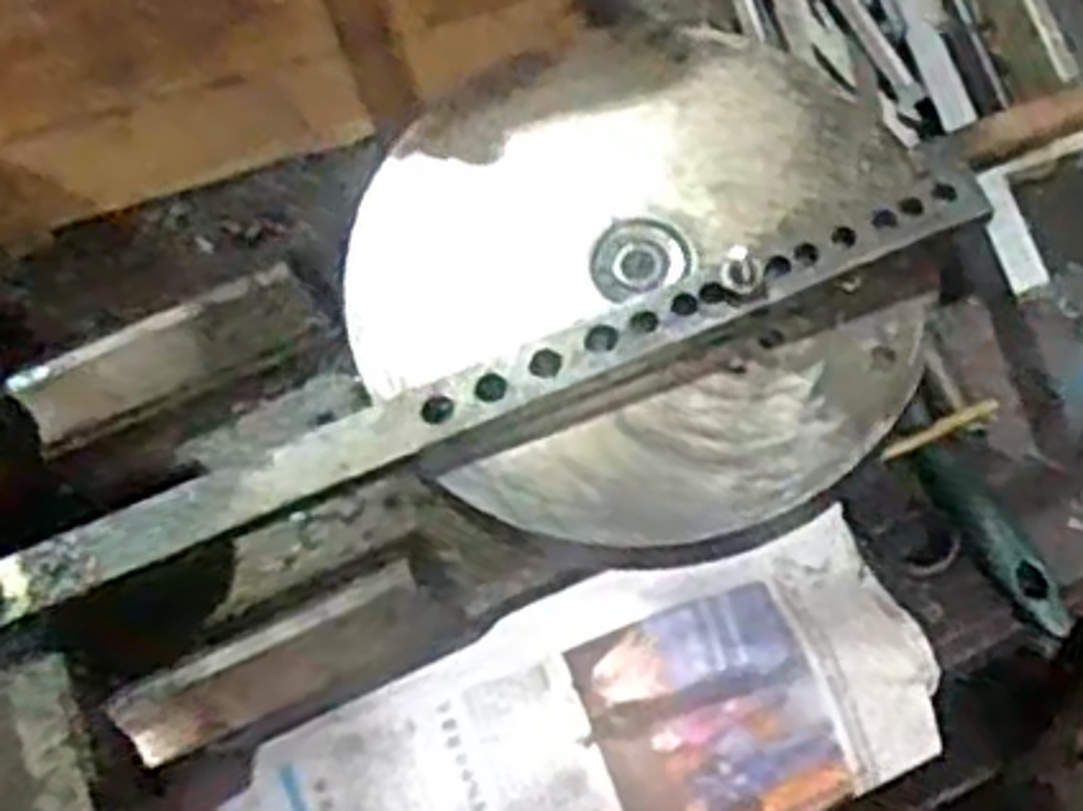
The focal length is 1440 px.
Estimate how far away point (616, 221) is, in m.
0.462
